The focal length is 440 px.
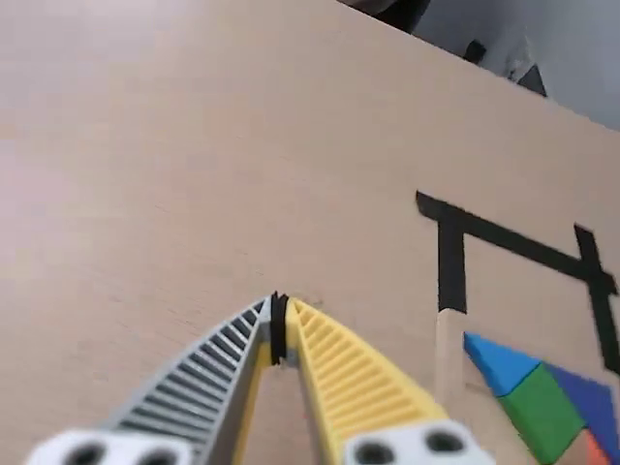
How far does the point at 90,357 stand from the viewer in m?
0.163

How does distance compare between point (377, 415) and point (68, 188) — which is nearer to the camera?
point (377, 415)

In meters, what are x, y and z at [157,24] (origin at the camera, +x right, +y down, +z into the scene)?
(-0.085, -0.121, 0.264)

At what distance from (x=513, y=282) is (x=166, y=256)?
0.202 meters

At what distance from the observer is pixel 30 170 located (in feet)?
0.641

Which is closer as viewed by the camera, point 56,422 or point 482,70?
point 56,422

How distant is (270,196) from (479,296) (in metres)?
0.130

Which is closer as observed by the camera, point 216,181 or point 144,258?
point 144,258

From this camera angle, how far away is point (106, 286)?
18.0 centimetres

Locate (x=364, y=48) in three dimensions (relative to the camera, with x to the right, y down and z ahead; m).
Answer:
(0.048, -0.130, 0.324)

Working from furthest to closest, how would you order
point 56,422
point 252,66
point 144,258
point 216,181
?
point 252,66 > point 216,181 > point 144,258 > point 56,422

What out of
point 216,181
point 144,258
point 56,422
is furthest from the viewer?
point 216,181

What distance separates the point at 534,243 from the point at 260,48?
0.219 m

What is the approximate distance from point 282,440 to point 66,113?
17.9 cm

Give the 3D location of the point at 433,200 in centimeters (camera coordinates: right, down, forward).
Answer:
(8.3, -1.7, 27.4)

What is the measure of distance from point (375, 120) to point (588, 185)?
190 millimetres

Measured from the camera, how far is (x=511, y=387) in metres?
0.219

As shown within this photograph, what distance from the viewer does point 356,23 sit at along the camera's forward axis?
336 millimetres

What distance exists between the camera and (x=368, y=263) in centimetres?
23.2

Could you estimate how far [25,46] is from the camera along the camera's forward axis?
223mm

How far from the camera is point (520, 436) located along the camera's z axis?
214 mm

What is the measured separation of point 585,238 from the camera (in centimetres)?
31.4

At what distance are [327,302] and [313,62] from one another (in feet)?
0.555
